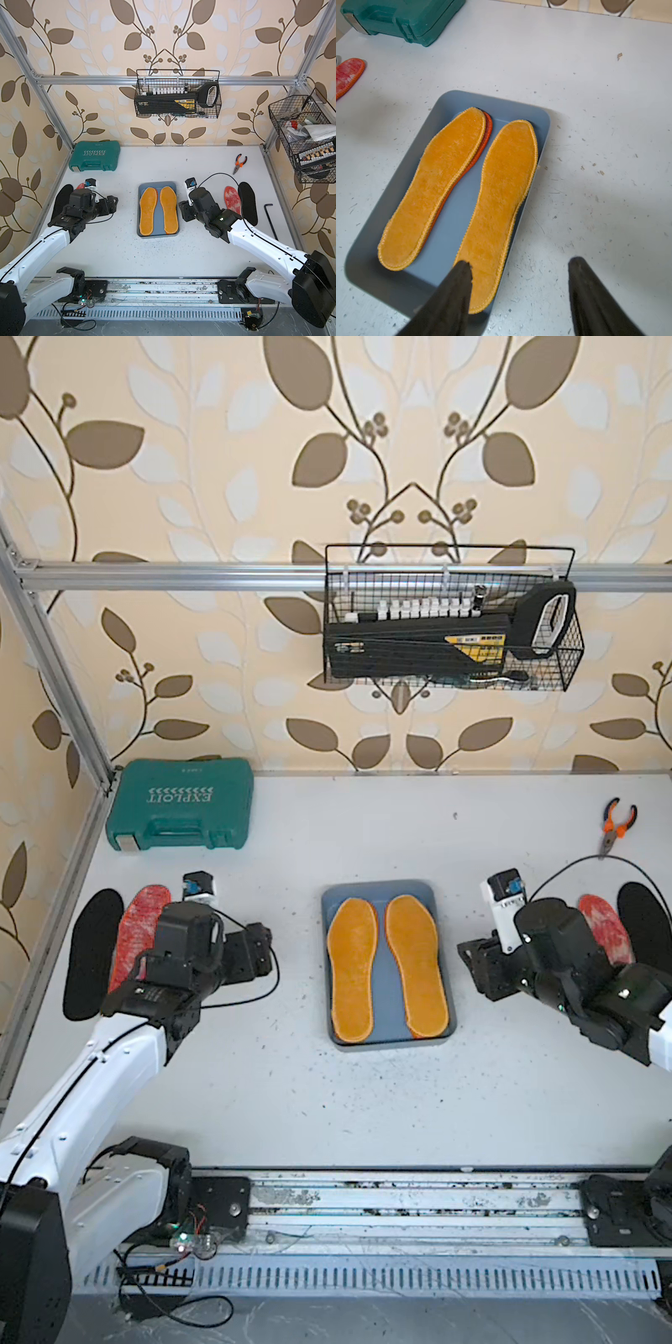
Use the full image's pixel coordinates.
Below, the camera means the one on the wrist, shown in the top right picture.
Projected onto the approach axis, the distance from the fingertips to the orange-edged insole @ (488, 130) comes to 23.0 centimetres.
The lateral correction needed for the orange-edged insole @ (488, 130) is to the left.
